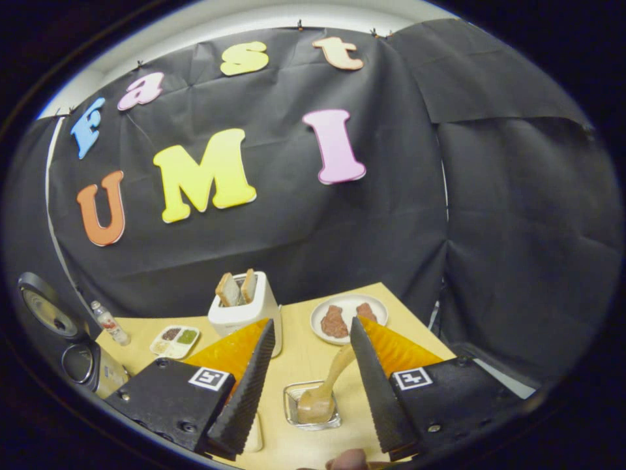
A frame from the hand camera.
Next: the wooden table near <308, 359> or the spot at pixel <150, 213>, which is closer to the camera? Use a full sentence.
The wooden table near <308, 359> and the spot at pixel <150, 213> differ in depth, and the closer of them is the wooden table near <308, 359>.
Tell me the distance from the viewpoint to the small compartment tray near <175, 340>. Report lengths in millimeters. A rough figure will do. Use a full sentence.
The distance from the camera to the small compartment tray near <175, 340> is 451 mm.
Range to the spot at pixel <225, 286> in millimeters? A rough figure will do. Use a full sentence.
Seen from the camera, the spot at pixel <225, 286> lies at a depth of 446 mm.
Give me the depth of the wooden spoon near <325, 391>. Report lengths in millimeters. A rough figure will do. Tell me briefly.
The wooden spoon near <325, 391> sits 227 mm from the camera.
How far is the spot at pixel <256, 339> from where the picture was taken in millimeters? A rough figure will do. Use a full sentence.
Looking through the camera, the spot at pixel <256, 339> is about 109 mm away.
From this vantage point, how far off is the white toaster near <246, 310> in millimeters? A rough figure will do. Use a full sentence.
The camera sees the white toaster near <246, 310> at a depth of 385 mm.
